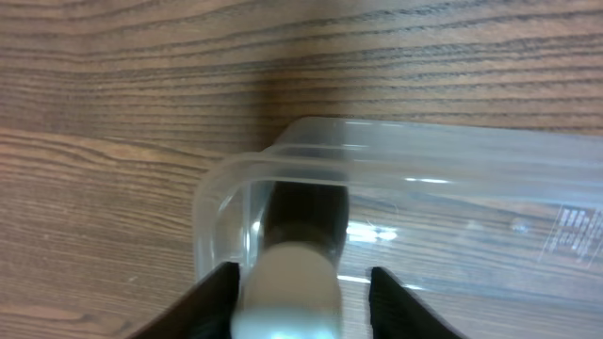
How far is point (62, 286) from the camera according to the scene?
250mm

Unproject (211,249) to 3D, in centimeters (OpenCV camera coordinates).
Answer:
(-6.5, 5.6, 21.9)

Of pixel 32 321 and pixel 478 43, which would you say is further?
pixel 32 321

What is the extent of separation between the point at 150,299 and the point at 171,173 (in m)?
0.12

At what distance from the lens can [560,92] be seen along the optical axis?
0.517 ft

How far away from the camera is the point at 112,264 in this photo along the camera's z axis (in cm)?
23.5

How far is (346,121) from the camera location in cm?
17.4

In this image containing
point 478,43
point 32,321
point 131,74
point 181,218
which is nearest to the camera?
point 478,43

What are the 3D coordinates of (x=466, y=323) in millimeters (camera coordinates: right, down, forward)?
(119, 111, 220)

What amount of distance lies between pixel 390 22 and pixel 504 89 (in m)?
0.07

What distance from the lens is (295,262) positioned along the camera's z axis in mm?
83

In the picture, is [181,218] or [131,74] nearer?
[131,74]

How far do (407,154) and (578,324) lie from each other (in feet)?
0.58

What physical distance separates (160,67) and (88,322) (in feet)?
0.77

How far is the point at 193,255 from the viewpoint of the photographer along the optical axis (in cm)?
22.3

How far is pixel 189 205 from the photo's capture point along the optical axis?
20.8 centimetres

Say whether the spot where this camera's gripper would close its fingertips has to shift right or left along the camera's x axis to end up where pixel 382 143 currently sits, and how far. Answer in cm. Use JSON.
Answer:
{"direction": "right", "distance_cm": 4.7}

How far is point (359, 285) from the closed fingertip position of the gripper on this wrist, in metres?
0.14

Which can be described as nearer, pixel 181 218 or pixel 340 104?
pixel 340 104

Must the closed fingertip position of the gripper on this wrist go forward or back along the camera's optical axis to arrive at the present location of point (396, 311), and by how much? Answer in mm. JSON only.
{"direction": "back", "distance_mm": 26}

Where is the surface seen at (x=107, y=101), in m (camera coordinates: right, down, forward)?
(-0.119, -0.042, 0.186)

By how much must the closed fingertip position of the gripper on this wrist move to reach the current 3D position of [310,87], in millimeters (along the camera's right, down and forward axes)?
(5, -80, 75)

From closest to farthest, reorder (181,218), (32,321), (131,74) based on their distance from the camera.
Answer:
(131,74) → (181,218) → (32,321)

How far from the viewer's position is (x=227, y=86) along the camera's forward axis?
174 millimetres

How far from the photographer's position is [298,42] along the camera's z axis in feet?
0.53

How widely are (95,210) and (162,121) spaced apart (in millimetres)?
91

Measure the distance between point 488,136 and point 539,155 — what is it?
31 millimetres
